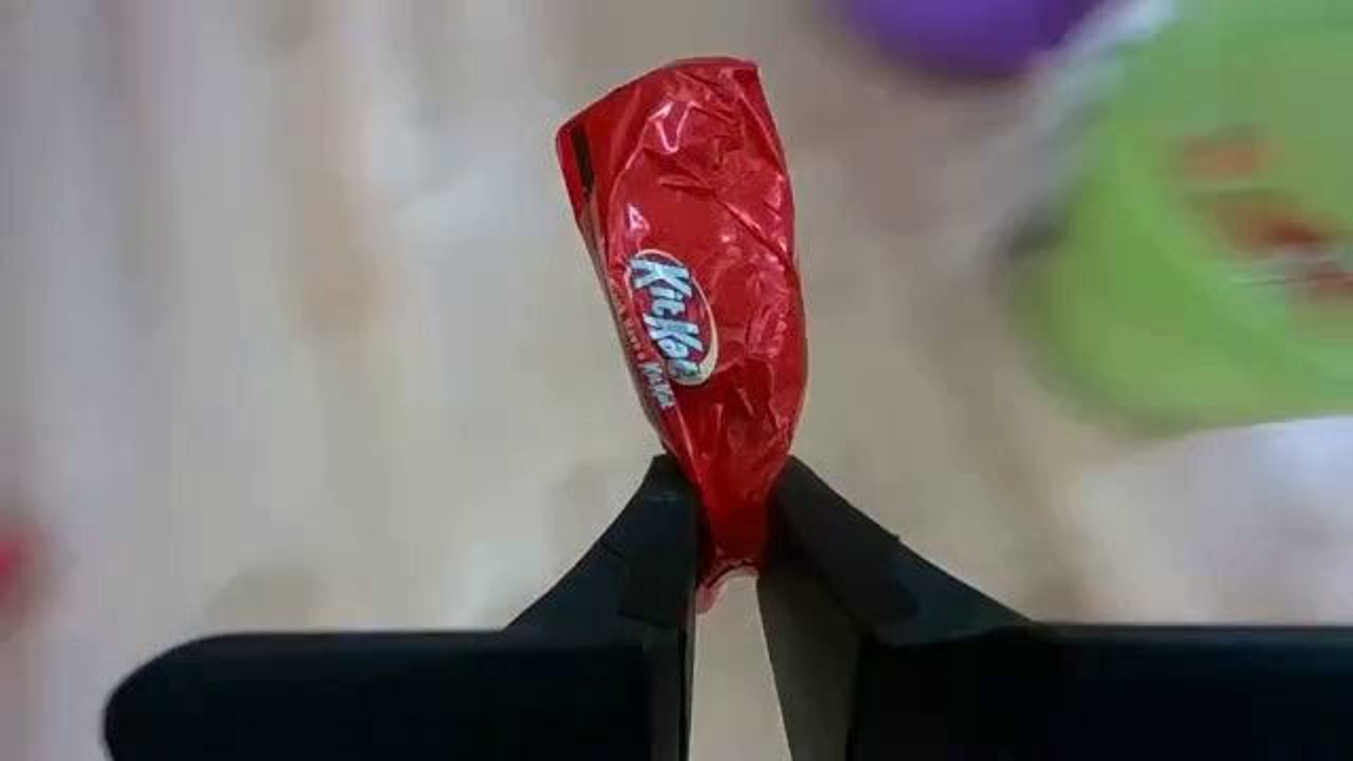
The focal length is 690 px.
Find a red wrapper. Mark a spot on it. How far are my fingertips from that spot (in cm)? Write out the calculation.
Where the fingertips would meet: pixel (740, 496), depth ≈ 10.9 cm
Red wrapper: pixel (669, 151), depth ≈ 9.5 cm
Ahead = object depth - fingertip depth = 9.5 - 10.9 = -1.4 cm
Right of the fingertips ≈ -1.1 cm
Down from the fingertips ≈ -5.0 cm
Total distance = √(ahead² + right² + down²) = √((-1.4)² + (-1.1)² + (-5.0)²) = 5.3 cm
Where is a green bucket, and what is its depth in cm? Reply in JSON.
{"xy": [1187, 303], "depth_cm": 20.4}
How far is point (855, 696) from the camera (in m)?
0.064
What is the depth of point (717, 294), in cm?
9.3
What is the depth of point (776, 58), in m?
0.307
